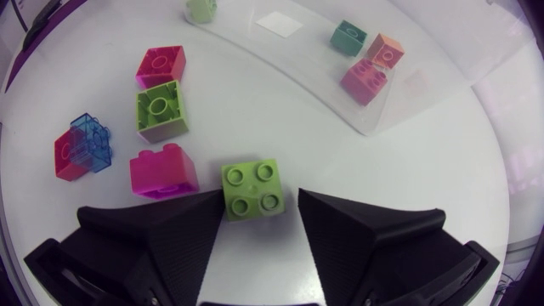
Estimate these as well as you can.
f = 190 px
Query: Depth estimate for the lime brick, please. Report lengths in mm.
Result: 101 mm
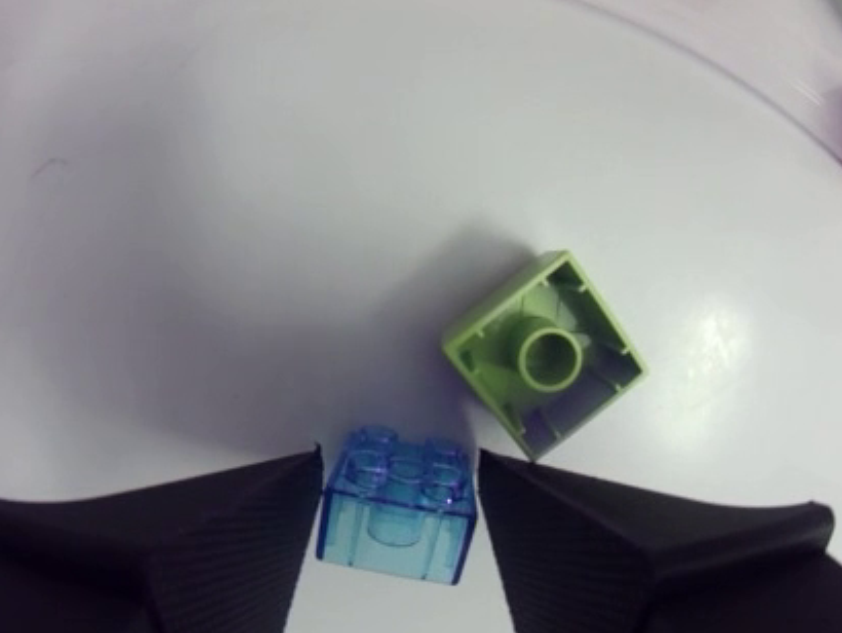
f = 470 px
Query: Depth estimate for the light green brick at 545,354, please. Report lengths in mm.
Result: 96 mm
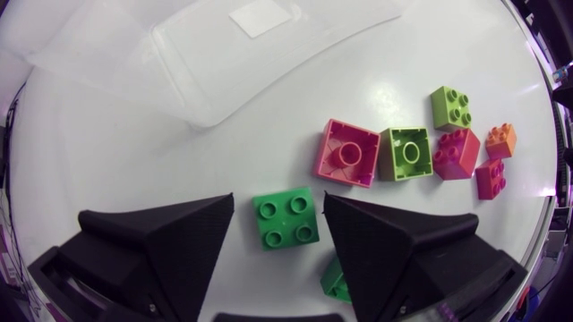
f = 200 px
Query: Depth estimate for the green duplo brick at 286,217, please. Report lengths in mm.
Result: 103 mm
